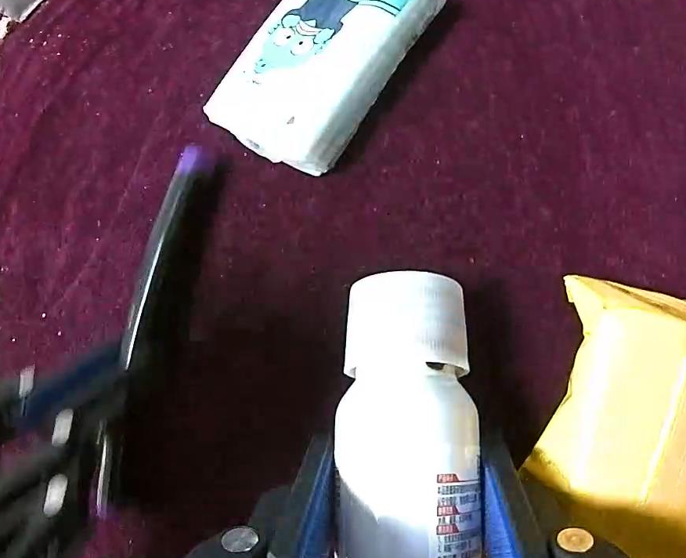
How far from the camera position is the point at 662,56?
111 mm

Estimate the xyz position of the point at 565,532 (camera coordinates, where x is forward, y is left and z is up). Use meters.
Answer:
(0.071, -0.039, -0.045)

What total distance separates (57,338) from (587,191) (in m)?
0.243

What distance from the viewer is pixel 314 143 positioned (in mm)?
144

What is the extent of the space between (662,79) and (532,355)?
0.092 m

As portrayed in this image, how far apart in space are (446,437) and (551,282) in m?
0.051

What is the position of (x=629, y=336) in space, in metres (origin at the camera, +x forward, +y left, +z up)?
(0.087, -0.059, -0.011)

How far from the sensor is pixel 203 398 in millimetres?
165

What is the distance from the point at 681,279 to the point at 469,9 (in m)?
0.111

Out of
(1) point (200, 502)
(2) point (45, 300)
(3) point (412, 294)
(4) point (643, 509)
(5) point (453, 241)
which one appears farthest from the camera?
(2) point (45, 300)

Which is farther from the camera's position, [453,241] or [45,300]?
[45,300]

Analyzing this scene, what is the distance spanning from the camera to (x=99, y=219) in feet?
0.705

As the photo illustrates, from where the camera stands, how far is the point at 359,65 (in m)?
0.137

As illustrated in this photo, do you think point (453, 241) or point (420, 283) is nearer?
point (420, 283)

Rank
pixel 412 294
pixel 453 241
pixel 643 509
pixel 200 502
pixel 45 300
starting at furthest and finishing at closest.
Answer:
pixel 45 300 > pixel 200 502 > pixel 453 241 > pixel 412 294 > pixel 643 509

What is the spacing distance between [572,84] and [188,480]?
0.187 metres

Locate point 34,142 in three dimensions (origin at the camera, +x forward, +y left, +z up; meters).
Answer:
(0.276, 0.217, 0.099)

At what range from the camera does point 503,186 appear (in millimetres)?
129

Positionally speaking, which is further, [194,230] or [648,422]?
[194,230]

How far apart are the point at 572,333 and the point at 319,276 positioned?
0.077 metres

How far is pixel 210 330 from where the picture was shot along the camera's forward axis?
0.168m

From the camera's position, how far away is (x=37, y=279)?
239 mm

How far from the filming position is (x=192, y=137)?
0.191 m
